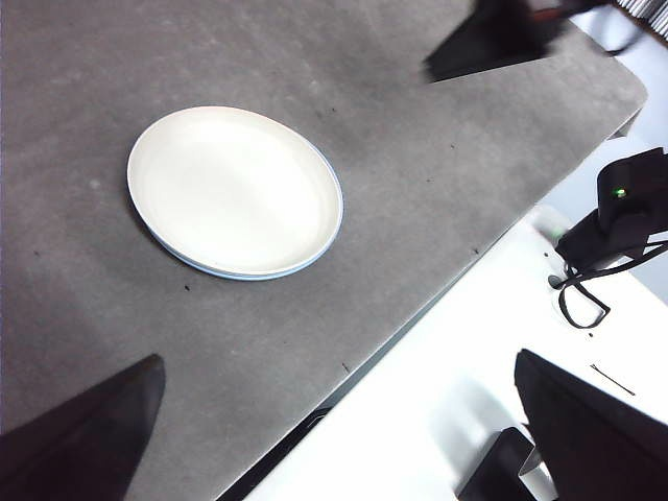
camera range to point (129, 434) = 10.5 cm.
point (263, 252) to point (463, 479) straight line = 27.3 cm.
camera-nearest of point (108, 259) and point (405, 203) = Point (108, 259).
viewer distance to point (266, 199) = 49.2 cm.
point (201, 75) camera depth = 55.7 cm.
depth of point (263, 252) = 45.9 cm.
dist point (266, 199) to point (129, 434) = 40.0 cm.
